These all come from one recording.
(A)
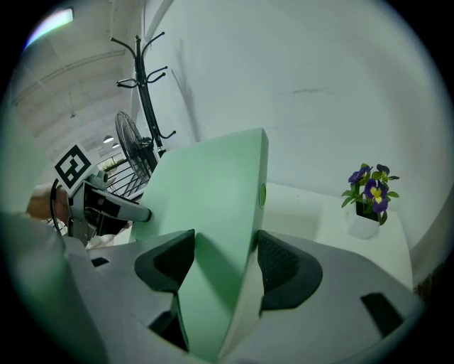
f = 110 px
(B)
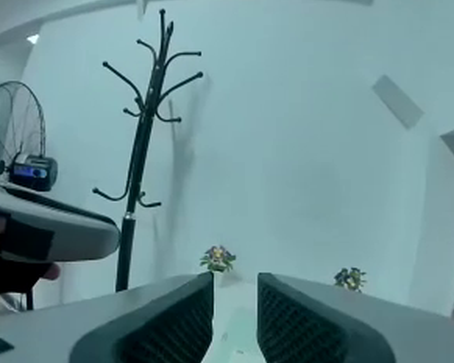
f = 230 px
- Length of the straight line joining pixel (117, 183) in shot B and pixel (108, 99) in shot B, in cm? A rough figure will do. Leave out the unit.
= 47
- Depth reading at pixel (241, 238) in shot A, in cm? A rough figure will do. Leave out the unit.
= 8
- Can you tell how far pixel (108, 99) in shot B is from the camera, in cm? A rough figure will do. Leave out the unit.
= 115
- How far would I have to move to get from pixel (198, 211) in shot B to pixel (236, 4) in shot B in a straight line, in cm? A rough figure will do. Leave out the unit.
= 106
